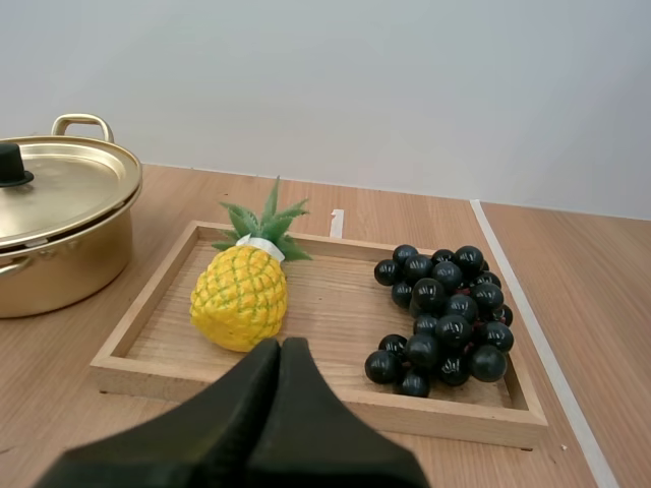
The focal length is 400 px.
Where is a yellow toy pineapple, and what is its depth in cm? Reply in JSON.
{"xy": [238, 309], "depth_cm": 22.4}
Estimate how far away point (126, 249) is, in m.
0.316
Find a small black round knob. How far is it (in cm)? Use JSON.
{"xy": [14, 175], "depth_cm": 27.2}
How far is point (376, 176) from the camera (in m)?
0.477
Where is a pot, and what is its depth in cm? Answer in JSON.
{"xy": [68, 188], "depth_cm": 28.1}
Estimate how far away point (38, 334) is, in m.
0.265
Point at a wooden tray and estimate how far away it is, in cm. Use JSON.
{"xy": [155, 356], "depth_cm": 24.9}
